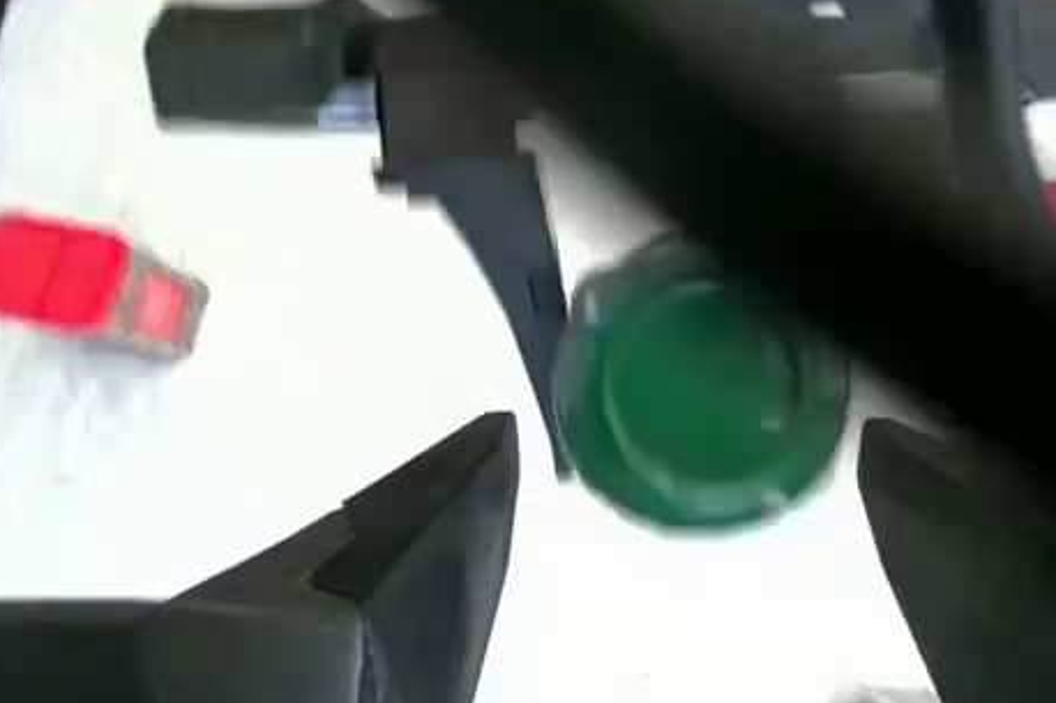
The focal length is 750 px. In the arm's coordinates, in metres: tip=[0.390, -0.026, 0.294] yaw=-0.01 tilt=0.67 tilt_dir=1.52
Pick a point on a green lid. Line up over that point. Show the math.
Green lid: at (697, 397)
Spot straight below the gripper: (691, 446)
Error right in the image ≈ 0.001 m
Error up in the image ≈ 0.007 m
Image right, in the arm's axes = (cos(yaw), sin(yaw)) = (cos(-0.01), sin(-0.01)) = (1.000, -0.010)
Image up, in the arm's axes = (-sin(yaw), cos(yaw)) = (0.010, 1.000)
Move = error right * image right + error up * image up = 0.001 * (1.000, -0.010) + 0.007 * (0.010, 1.000) = (0.001, 0.007) m
New position = tip + move = (0.390, -0.026) + (0.001, 0.007) = (0.391, -0.019) m
Distance to move = sqrt(0.001^2 + 0.007^2) = 0.007 m
Lined up before the move (within 0.02 m)? 0.007 < 0.02, so yes
